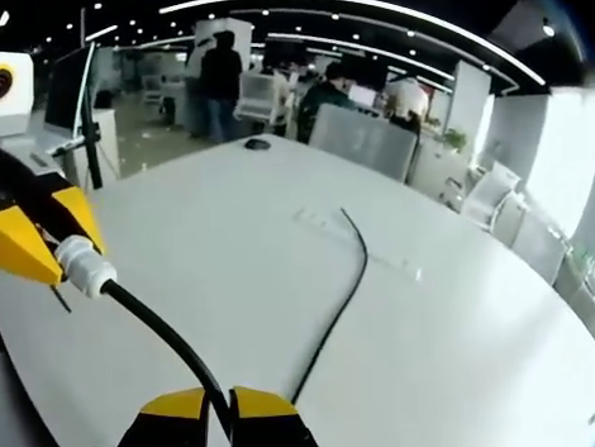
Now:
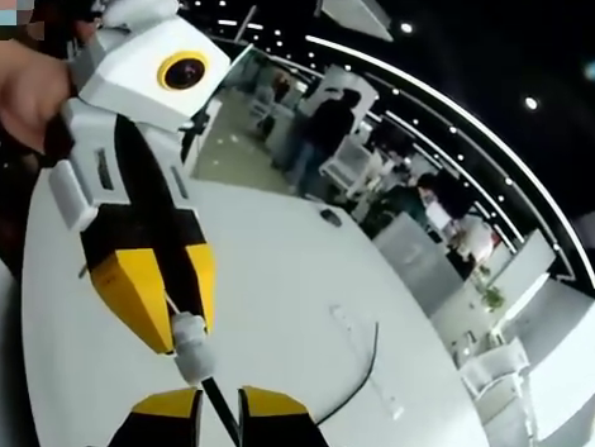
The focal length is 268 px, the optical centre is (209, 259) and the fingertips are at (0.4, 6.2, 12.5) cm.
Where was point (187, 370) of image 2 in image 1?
[80, 283]
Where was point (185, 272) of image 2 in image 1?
[58, 213]
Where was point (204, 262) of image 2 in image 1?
[75, 200]
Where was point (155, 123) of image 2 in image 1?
[3, 134]
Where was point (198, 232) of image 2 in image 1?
[63, 182]
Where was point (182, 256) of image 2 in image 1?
[51, 202]
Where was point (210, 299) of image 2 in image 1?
[92, 224]
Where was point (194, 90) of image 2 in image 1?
[13, 92]
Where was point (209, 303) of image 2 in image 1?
[91, 227]
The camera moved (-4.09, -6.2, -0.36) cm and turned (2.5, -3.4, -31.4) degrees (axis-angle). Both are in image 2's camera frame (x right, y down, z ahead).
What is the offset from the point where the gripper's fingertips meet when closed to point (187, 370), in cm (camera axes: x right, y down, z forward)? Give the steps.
Same point in image 1: (80, 283)
Lens distortion: too large to triangulate
Depth ≈ 11.3 cm
Right of the camera ≈ -1.0 cm
Down from the camera ≈ 5.0 cm
From the fingertips = (right, down, depth) − fingertips = (-1.0, 5.0, 11.3) − (0.4, 6.2, 12.5) = (-1.4, -1.2, -1.2) cm
Between the fingers? maybe
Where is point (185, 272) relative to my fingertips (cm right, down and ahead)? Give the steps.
Same point in image 1: (58, 213)
Lens distortion: too large to triangulate
Depth ≈ 13.3 cm
Right of the camera = (x − centre x) × depth ÷ focal length = (185 − 209) × 13.3 ÷ 268 = -1.2 cm
Down from the camera = (y − centre y) × depth ÷ focal length = (272 − 259) × 13.3 ÷ 268 = 0.6 cm
From the fingertips = (right, down, depth) − fingertips = (-1.2, 0.6, 13.3) − (0.4, 6.2, 12.5) = (-1.6, -5.6, 0.8) cm
Between the fingers? no
